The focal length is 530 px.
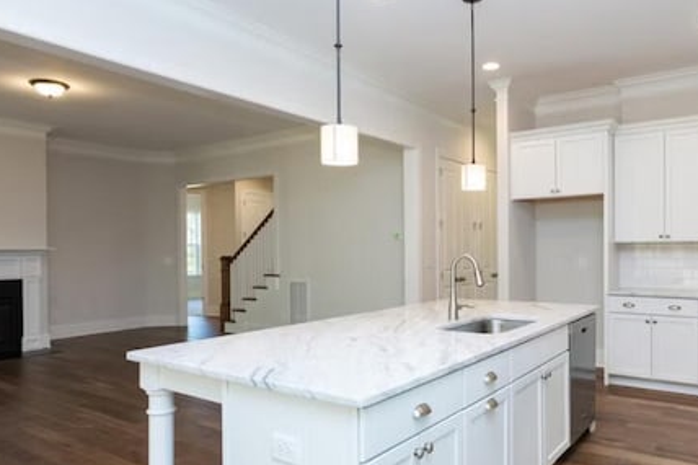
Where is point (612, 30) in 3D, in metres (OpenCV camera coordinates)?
(2.00, -1.54, 3.88)

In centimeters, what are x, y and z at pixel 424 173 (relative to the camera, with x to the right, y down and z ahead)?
(87, -66, 596)

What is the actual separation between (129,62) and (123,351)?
4609 millimetres

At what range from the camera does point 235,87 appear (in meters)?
3.92

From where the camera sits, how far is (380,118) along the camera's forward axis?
5.32m

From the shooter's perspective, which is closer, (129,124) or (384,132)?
(384,132)

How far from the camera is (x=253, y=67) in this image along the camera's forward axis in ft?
13.5

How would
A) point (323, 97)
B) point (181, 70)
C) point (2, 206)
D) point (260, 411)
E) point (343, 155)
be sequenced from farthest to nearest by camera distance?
point (2, 206)
point (323, 97)
point (181, 70)
point (343, 155)
point (260, 411)

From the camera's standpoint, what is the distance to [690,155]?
14.6ft

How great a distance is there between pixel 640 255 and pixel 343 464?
455 centimetres

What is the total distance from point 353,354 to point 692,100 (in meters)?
4.57

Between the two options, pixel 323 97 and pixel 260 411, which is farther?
pixel 323 97

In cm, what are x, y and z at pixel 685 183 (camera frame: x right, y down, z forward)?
(303, -44, 447)

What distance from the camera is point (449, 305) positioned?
3.36m

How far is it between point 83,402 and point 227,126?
12.4ft

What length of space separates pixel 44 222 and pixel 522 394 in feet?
22.5

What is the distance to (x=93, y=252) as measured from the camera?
852 centimetres

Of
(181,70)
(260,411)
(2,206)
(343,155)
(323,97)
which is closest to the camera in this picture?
(260,411)

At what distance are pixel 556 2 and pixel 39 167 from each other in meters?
6.62

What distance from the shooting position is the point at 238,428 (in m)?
1.84

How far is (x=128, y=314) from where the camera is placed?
29.1 ft

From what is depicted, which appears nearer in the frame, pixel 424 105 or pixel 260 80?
pixel 260 80

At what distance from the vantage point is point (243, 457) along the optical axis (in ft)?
5.97
